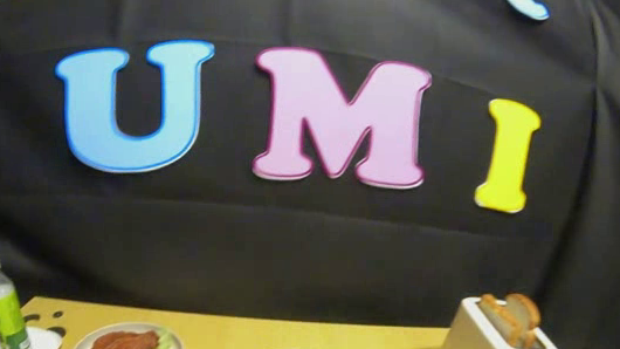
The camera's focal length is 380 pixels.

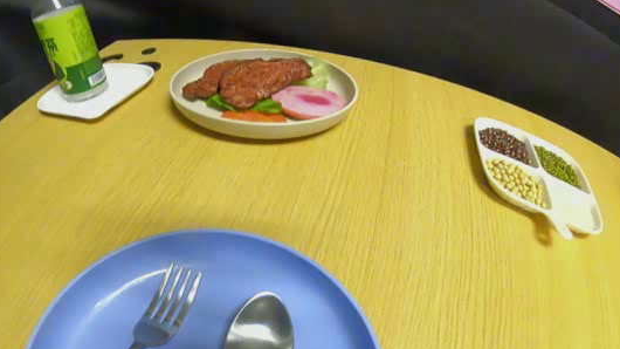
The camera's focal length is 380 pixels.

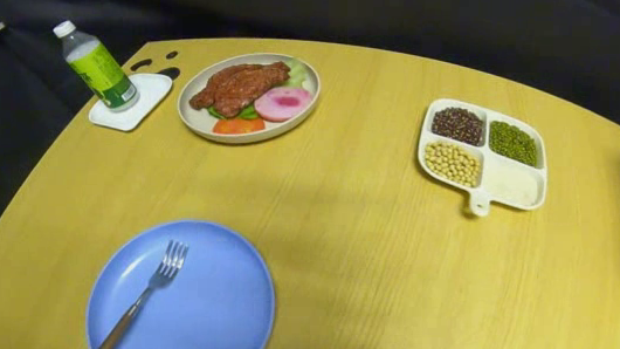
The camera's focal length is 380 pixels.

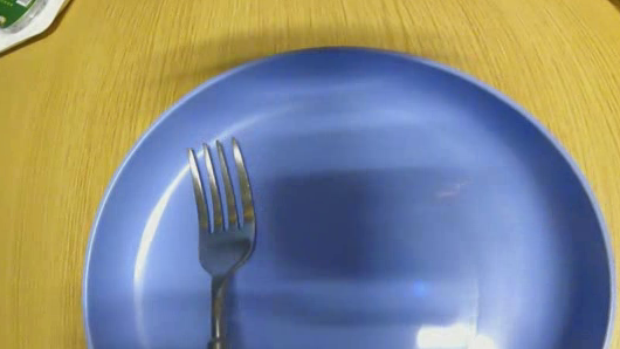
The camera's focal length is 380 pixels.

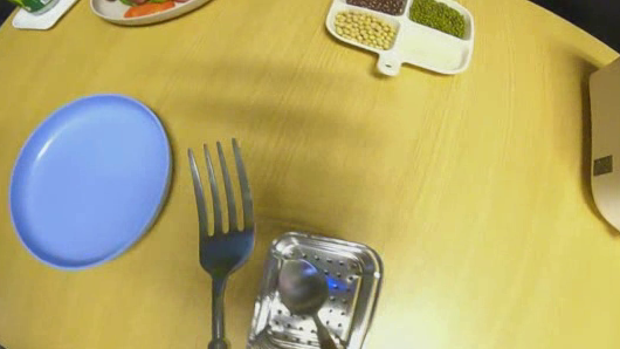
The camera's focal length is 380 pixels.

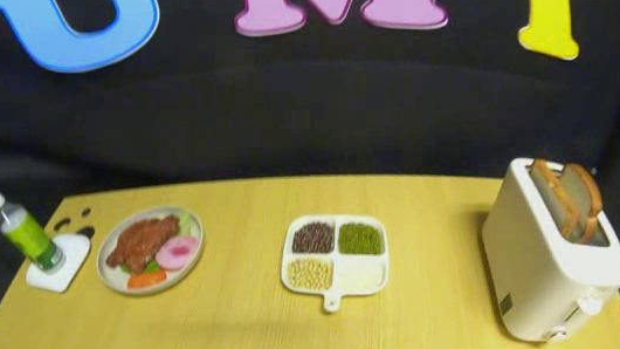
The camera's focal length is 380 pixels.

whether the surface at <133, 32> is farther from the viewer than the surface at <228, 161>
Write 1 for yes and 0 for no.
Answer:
0
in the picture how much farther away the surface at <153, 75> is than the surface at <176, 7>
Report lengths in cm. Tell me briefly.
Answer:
by 8.5 centimetres
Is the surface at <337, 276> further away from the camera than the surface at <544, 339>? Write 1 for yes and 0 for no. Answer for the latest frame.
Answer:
1
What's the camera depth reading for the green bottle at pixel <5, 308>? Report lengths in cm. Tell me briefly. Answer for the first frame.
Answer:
That's 46.7 centimetres.
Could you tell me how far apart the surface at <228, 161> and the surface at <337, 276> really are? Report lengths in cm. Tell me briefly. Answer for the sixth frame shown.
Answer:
Roughly 38.5 centimetres.
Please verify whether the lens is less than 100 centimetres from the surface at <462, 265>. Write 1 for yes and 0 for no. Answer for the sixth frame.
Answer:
1
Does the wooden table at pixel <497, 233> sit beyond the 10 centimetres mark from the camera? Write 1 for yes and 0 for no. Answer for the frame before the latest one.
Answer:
1
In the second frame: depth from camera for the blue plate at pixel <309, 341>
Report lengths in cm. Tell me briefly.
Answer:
19.9 centimetres or so.
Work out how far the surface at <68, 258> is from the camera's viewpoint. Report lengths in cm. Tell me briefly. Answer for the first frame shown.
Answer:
Roughly 73.4 centimetres from the viewpoint.
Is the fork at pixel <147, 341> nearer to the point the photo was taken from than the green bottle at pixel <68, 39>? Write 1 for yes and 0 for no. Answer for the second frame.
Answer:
1
